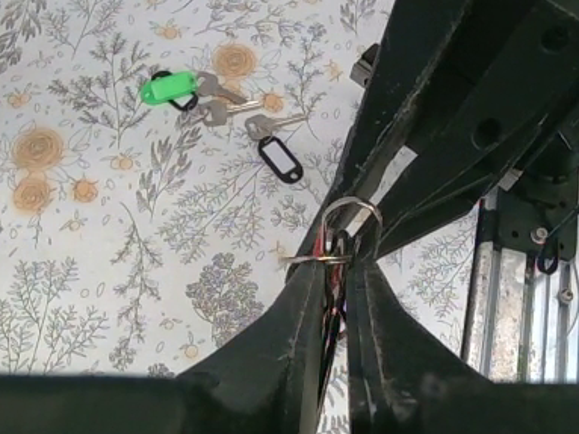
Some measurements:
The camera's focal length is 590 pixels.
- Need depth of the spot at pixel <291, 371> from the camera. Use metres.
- Approximately 0.079 m
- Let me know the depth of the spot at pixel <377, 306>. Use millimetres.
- Approximately 106 mm
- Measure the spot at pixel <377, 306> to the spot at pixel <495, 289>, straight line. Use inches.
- Approximately 15.6 in
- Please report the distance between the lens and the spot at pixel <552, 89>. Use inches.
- Approximately 6.0 in
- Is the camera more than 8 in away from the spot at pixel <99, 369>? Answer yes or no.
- Yes
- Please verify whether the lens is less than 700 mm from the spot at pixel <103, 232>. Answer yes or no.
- Yes
